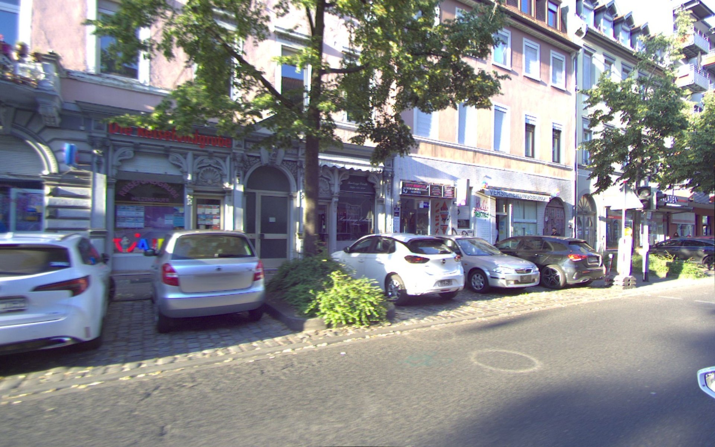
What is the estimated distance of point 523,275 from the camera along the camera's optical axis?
8.92 m

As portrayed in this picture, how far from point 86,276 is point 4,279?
2.89ft

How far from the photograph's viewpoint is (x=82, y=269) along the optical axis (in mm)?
4372

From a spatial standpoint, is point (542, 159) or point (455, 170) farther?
point (542, 159)

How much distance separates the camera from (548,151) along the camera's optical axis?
2038 cm

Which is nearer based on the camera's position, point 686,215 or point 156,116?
point 156,116

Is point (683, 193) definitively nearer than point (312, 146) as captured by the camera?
No

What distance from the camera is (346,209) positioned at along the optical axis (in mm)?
14465

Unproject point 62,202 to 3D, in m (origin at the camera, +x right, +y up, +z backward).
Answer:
(-7.68, 0.58, -9.43)

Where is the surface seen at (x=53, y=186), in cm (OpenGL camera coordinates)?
(-782, 96, -936)

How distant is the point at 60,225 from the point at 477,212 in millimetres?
15490

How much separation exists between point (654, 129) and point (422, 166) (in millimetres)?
9965

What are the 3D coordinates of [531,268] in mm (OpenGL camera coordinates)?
(4279, -1017, -9149)

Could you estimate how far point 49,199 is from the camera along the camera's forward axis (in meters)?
9.30

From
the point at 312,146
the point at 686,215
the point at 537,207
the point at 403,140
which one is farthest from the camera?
the point at 686,215

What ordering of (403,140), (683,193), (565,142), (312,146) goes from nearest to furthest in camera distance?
(312,146) < (403,140) < (565,142) < (683,193)

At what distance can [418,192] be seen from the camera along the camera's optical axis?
612 inches

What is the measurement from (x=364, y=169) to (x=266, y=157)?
3847 mm

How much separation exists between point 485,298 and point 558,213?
52.2 ft

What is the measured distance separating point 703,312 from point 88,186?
14.2m

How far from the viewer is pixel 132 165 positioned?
1049 cm

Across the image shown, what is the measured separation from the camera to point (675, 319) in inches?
252

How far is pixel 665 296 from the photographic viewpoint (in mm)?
8646
